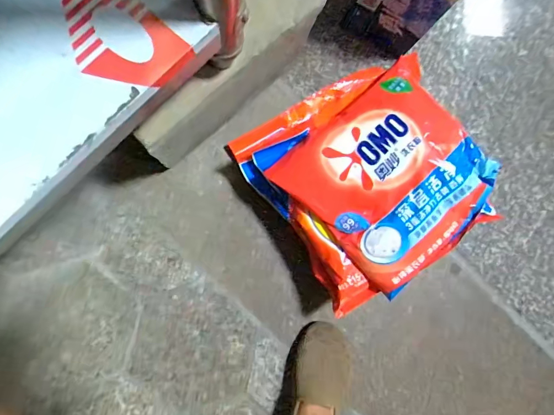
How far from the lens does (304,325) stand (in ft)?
1.934

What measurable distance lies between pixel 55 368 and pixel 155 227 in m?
0.237

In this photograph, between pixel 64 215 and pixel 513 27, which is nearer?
pixel 64 215

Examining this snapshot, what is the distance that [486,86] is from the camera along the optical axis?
2.136ft

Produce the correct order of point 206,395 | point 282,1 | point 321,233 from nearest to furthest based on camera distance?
1. point 282,1
2. point 321,233
3. point 206,395

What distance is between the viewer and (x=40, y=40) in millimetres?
305

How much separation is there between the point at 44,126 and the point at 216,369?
0.413 metres

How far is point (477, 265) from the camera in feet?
2.083

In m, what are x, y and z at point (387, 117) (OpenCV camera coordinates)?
(0.136, -0.110, 0.479)

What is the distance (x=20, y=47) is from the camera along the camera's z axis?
30.5 cm

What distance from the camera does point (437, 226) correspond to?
1.570ft

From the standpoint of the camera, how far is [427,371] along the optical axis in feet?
1.990

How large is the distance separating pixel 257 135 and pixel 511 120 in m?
0.442

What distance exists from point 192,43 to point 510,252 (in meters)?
0.585

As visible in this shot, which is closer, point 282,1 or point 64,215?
point 282,1

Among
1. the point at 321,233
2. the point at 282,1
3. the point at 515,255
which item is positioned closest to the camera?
the point at 282,1

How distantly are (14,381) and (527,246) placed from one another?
80.4cm

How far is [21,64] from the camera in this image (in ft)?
0.993

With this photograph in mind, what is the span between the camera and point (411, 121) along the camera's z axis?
0.473 m

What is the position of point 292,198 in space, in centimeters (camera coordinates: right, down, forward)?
(2.2, -1.1, 52.6)

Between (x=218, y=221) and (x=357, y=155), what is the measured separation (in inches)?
9.33

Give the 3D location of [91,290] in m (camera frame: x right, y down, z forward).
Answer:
(-0.268, 0.120, 0.569)

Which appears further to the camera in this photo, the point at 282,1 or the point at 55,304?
the point at 55,304
